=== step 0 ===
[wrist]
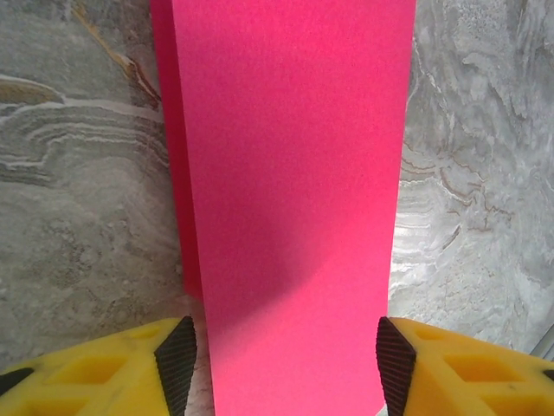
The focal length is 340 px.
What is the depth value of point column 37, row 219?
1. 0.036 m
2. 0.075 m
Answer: 2
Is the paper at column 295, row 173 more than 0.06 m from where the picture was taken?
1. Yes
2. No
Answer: 1
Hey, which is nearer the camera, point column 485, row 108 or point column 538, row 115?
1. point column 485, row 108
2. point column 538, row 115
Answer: 1
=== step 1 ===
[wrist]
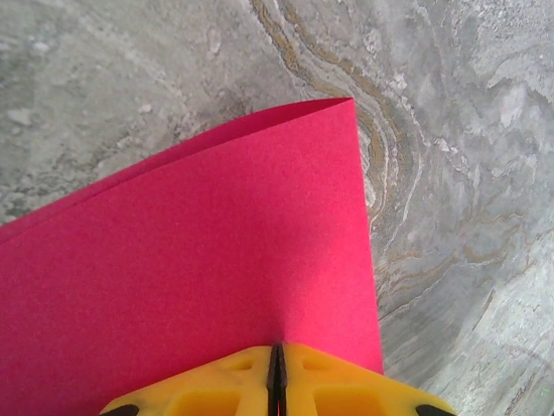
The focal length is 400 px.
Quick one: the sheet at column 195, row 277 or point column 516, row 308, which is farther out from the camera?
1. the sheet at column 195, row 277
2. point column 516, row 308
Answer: 2
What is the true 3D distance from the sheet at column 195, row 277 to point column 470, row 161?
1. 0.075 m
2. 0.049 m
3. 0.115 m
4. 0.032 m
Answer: 3
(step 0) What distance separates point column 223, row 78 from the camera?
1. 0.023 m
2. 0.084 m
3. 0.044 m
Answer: 2
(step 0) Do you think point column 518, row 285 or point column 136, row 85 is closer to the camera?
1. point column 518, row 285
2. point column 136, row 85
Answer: 2
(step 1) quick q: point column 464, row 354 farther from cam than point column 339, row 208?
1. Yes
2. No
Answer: 1
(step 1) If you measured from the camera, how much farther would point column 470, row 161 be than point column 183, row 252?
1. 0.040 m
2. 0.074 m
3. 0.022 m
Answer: 2
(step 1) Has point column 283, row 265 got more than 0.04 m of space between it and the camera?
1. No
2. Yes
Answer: 2
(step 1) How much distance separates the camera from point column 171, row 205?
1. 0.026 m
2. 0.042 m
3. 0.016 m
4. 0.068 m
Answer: 4
